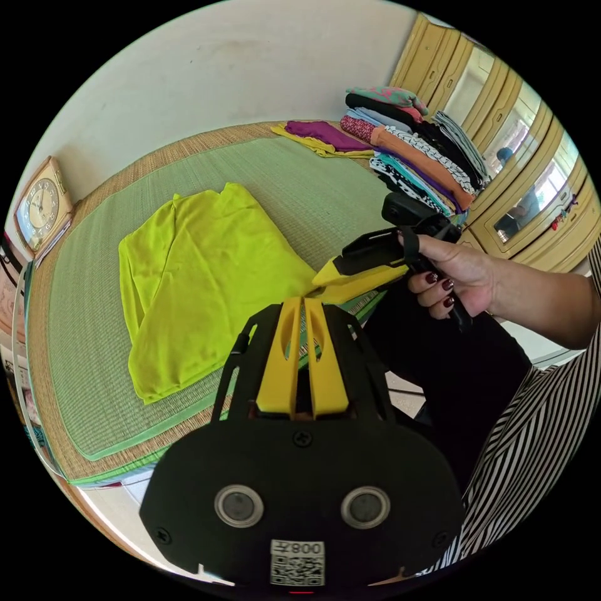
<question>Determine whether pixel (398, 296) is located at a distance greater than 490 millimeters from the camera.
(A) No
(B) Yes</question>
<answer>(A)</answer>
<question>Pixel (209, 400) is it farther from camera than pixel (233, 160)?
(A) No
(B) Yes</question>
<answer>(A)</answer>
<question>Calculate the distance from pixel (398, 296) to pixel (209, 400).
(A) 177 millimeters
(B) 344 millimeters
(C) 670 millimeters
(D) 1303 millimeters</question>
<answer>(B)</answer>
<question>What is the direct line distance between pixel (233, 160) and pixel (233, 176)?
(A) 341 millimeters
(B) 586 millimeters
(C) 199 millimeters
(D) 116 millimeters</question>
<answer>(D)</answer>
